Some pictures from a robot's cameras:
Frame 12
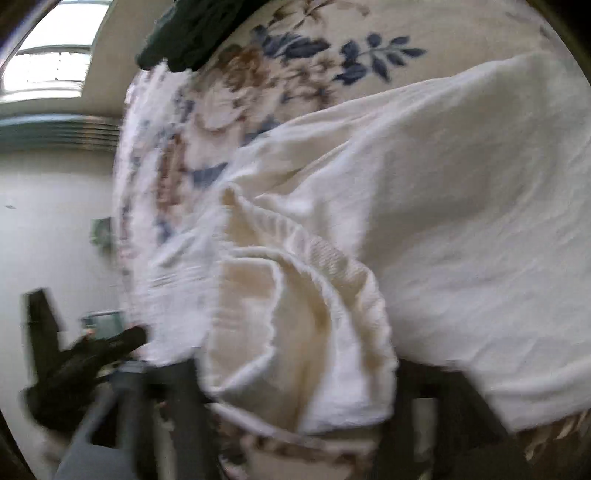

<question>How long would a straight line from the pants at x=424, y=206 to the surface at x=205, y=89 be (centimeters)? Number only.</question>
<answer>32.7</answer>
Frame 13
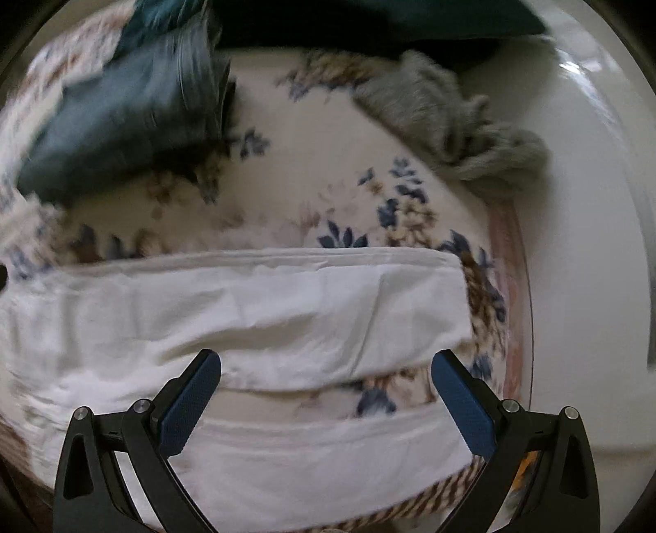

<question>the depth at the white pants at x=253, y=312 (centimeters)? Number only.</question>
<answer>24.1</answer>
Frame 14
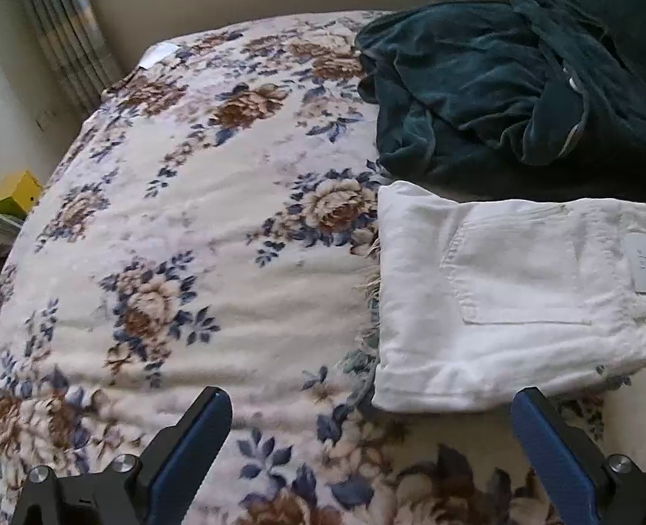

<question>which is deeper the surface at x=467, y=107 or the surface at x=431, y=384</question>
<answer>surface at x=467, y=107</answer>
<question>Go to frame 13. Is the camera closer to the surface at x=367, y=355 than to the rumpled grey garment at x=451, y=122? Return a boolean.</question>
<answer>true</answer>
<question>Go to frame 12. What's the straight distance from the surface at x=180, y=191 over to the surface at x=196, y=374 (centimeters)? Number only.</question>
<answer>28.0</answer>
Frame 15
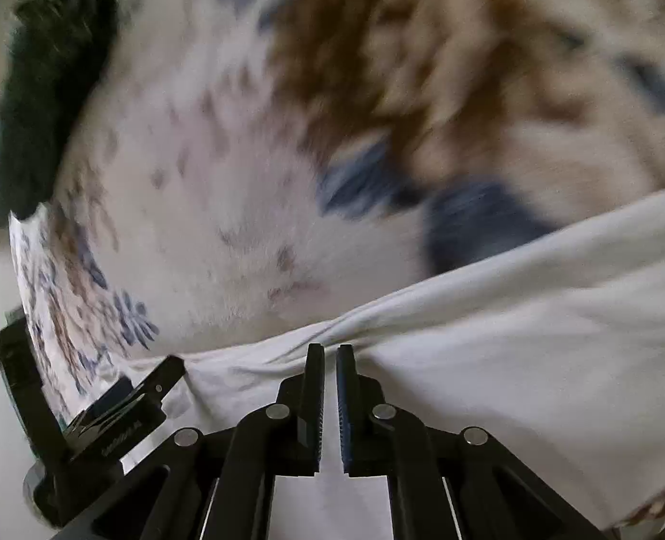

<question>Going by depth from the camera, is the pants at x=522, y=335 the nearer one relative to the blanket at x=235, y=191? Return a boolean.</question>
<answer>true</answer>
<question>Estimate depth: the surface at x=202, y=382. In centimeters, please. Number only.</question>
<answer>16.7</answer>
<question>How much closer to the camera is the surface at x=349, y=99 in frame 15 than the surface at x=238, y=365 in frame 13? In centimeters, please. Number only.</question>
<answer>12.1</answer>
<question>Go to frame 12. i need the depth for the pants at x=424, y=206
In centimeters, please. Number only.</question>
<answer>10.9</answer>
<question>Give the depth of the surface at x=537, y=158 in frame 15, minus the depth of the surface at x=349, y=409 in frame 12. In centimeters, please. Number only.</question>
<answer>2.4</answer>
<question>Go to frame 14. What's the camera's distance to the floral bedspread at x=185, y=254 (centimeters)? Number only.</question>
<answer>52.5</answer>
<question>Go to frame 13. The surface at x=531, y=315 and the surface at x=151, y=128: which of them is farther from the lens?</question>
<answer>surface at x=531, y=315</answer>
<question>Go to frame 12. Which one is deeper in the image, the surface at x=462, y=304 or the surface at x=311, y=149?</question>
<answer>surface at x=311, y=149</answer>
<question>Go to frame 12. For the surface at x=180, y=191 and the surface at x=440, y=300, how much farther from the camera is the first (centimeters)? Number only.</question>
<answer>17.9</answer>
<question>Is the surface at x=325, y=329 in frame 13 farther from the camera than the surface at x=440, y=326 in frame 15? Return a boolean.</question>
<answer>true</answer>
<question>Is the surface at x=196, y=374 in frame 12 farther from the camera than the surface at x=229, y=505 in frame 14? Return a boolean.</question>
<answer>false</answer>
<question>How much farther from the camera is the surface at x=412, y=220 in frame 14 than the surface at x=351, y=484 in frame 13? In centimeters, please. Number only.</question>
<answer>11.7</answer>
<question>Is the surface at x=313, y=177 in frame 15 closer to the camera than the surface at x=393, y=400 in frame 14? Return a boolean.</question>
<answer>true</answer>
